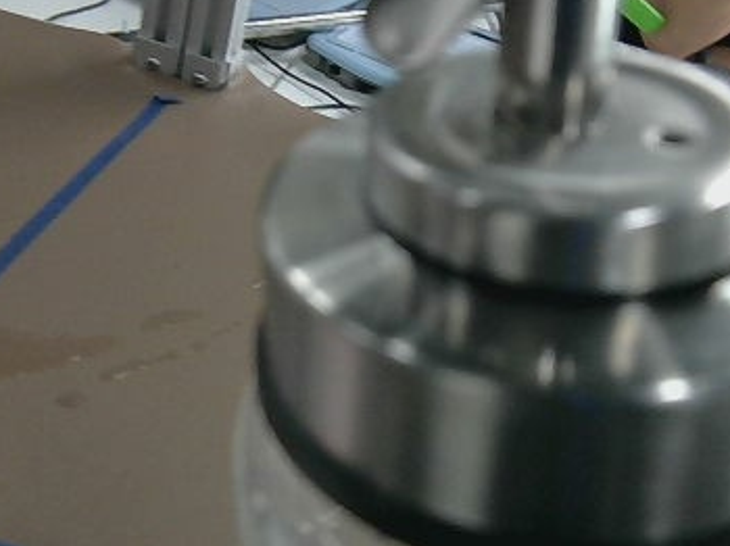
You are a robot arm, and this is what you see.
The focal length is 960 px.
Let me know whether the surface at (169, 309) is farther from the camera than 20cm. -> yes
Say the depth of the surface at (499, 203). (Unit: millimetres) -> That's 218mm.
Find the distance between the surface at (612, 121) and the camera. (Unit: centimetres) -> 24.4cm or so.
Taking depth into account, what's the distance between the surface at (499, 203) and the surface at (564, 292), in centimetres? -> Just about 2.6cm.
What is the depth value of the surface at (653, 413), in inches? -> Approximately 8.4in.
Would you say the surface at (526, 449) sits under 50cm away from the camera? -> yes
